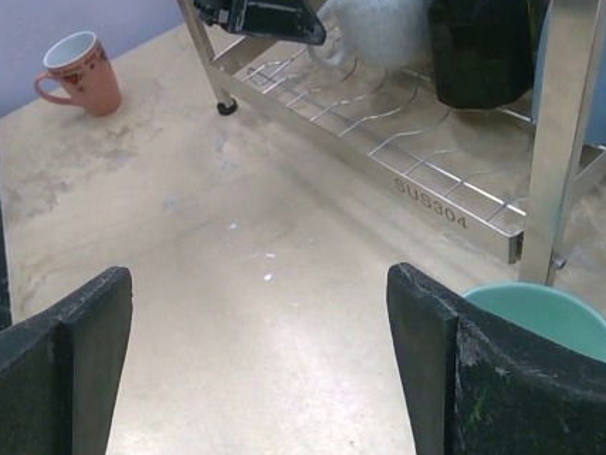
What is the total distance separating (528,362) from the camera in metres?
0.08

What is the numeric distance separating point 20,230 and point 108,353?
53.6 cm

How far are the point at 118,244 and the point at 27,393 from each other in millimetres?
475

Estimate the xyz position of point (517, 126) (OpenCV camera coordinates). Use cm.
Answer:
(18.8, -8.9, 50.2)

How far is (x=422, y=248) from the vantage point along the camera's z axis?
447 mm

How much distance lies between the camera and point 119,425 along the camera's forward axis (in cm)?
41.2

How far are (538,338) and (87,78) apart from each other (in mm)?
640

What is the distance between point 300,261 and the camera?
468 mm

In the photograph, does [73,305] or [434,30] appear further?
[434,30]

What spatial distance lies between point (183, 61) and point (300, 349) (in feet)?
1.50

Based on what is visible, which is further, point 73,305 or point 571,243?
point 571,243

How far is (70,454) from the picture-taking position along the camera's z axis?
0.10 m

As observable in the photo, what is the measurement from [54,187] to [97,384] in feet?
1.86

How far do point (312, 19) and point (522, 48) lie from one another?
160 mm

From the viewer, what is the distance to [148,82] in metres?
0.71

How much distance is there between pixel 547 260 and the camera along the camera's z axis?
13.41 inches

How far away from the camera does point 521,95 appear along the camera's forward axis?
17.80 inches

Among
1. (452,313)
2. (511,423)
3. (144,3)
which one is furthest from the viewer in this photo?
(144,3)

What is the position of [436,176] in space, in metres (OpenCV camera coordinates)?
(0.114, -0.044, 0.489)

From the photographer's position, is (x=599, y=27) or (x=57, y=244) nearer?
(x=599, y=27)

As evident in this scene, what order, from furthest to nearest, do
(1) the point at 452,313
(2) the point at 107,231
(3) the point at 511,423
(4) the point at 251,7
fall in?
1. (2) the point at 107,231
2. (4) the point at 251,7
3. (1) the point at 452,313
4. (3) the point at 511,423

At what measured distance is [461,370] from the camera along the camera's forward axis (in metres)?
0.10

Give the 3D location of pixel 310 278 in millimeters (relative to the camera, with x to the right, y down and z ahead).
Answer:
(5, 41, 454)
